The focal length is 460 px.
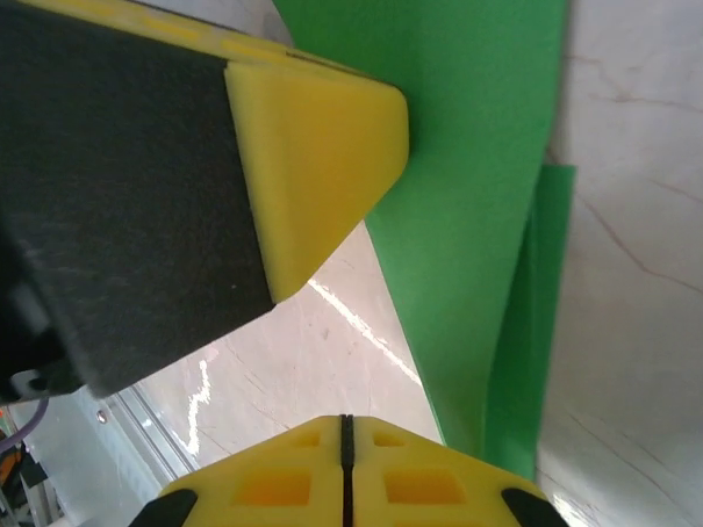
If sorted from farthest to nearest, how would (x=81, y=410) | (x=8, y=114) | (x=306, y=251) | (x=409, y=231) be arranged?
(x=81, y=410), (x=409, y=231), (x=306, y=251), (x=8, y=114)

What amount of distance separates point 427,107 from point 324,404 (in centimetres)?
9.2

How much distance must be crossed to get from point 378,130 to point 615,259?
0.043 meters

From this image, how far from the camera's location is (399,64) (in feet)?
0.274

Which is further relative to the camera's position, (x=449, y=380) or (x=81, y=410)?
(x=81, y=410)

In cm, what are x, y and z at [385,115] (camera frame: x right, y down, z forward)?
(0.5, -2.4, 7.5)

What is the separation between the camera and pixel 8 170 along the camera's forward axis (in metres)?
0.051

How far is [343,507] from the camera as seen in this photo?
2.36 inches

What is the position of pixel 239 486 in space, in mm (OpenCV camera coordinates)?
(-17, 33, 67)

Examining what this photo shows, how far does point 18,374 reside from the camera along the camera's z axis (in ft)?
0.240

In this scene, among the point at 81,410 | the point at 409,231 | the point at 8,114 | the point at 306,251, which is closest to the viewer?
the point at 8,114

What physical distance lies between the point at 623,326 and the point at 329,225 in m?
0.051

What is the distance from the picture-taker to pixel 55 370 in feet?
0.243

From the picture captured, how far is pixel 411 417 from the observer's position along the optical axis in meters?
0.114

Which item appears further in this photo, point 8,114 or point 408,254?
point 408,254

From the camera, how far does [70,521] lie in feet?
2.047

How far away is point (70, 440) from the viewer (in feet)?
1.379

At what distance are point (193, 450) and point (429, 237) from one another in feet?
0.622

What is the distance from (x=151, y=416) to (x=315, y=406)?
0.156 meters

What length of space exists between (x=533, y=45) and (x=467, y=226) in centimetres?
3.1

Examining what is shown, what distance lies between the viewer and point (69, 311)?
6.1 centimetres

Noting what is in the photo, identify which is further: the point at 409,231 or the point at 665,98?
the point at 409,231

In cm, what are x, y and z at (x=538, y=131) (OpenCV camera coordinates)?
(3.0, -2.1, 7.3)
